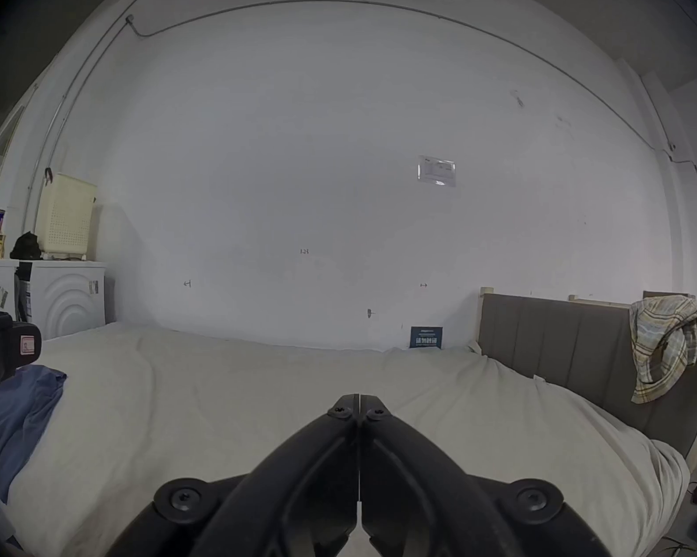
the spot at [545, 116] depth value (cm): 131.6
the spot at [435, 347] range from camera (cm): 122.3
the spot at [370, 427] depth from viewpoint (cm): 7.9
